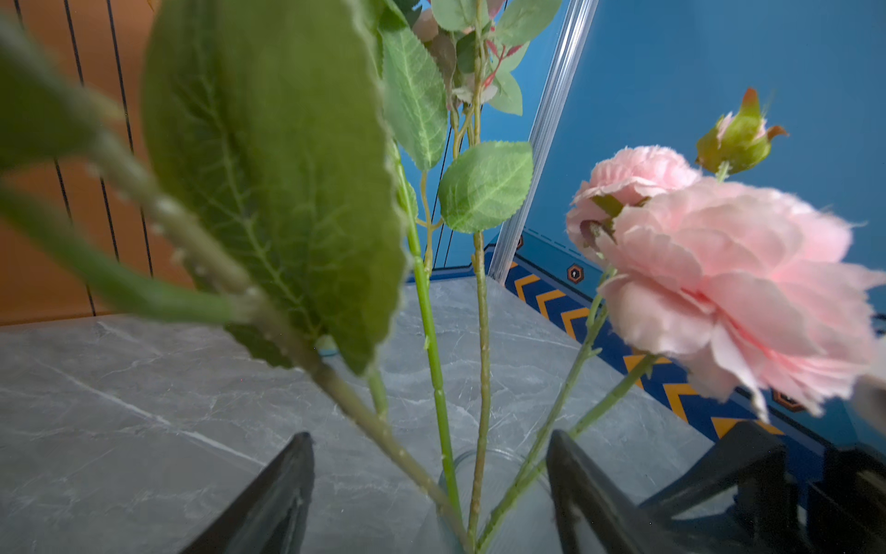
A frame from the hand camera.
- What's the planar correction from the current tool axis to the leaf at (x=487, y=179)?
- The gripper should go 2.6 cm right and 6.1 cm up.
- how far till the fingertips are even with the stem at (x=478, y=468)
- 4.2 cm ahead.
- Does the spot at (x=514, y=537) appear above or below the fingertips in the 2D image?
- In the 2D image, the spot at (x=514, y=537) is below the fingertips.
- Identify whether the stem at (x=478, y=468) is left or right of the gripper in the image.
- That's right.
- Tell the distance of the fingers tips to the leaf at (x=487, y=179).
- I estimate 9.9 cm.
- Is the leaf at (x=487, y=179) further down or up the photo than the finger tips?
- In the photo, the leaf at (x=487, y=179) appears further up.
